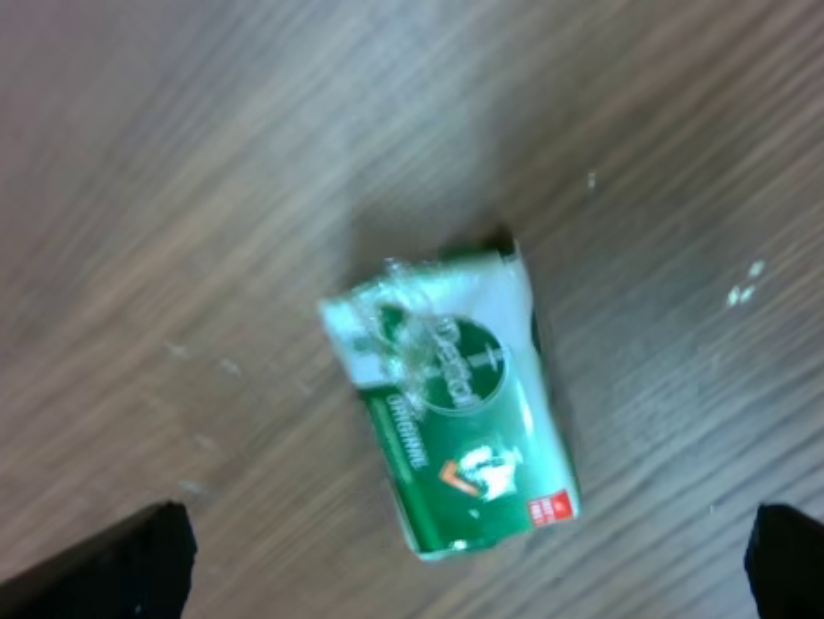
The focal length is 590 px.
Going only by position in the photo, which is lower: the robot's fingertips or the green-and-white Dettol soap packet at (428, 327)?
the robot's fingertips
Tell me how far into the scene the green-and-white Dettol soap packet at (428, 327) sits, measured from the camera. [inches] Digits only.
6.0
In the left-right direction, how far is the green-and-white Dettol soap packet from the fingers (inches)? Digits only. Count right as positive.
-0.4
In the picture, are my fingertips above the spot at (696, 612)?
yes
